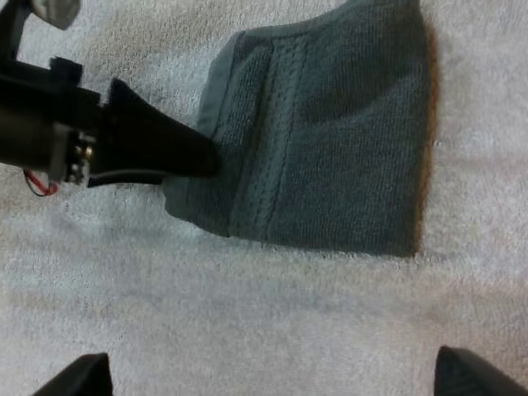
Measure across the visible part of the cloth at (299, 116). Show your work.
True span ≈ 15.4 cm
Endpoints: (289, 245), (308, 20)
Span in pixels = √((308 - 289)² + (245 - 20)²) = 226 px
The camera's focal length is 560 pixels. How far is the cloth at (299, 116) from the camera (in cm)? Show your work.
Distance from the camera = focal length · true span / span in pixels = 560 · 15.4 / 226 = 38.2 cm
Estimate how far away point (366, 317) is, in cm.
34.5
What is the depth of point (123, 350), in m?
0.432
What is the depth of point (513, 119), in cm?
32.5
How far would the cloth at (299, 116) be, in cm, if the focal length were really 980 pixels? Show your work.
Distance from the camera = focal length · true span / span in pixels = 980 · 15.4 / 226 = 66.8 cm
